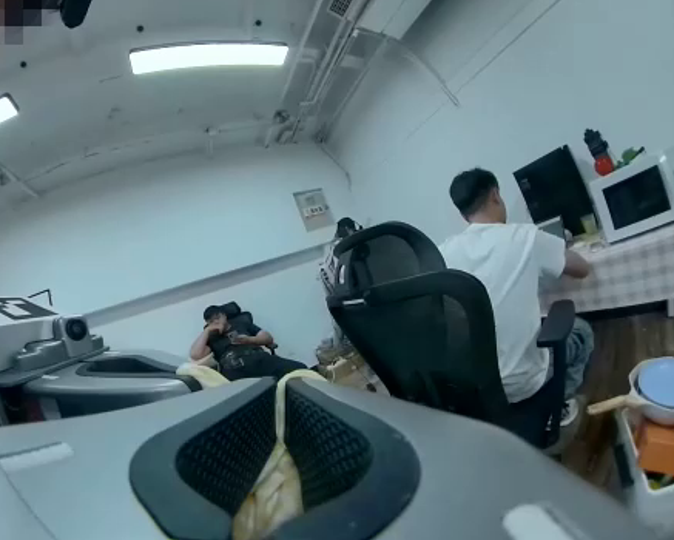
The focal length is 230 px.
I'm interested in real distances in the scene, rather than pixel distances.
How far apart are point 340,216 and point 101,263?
3019 millimetres

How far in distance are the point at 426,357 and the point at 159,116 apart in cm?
311.7

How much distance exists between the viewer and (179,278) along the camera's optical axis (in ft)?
6.844

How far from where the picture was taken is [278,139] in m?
2.953

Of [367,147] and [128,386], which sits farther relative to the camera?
[367,147]

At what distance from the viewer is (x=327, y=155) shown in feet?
10.977

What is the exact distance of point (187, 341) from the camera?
2.048 meters

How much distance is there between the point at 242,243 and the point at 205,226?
47.2 cm

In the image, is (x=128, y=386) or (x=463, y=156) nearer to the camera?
(x=128, y=386)

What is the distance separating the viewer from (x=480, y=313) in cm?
39.1

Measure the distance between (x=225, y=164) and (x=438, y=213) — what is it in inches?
101.43

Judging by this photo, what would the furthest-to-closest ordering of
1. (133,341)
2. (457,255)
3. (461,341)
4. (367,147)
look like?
(367,147) > (133,341) > (457,255) > (461,341)

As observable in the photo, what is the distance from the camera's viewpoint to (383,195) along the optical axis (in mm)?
2993

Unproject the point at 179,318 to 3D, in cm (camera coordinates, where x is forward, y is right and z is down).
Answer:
(204.9, -161.8, 53.0)

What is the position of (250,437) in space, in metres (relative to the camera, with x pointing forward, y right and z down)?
(0.075, -0.030, 0.065)

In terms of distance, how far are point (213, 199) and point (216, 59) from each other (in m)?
1.531

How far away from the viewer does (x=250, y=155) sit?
275.1 cm

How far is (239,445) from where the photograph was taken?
68 mm

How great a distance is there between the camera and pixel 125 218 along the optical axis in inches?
73.44

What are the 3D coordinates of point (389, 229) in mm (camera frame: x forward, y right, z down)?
(514, 116, -88)

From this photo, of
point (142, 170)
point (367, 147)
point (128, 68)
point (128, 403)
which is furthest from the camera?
point (367, 147)

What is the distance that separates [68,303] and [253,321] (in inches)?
82.86

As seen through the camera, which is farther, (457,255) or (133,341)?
(133,341)
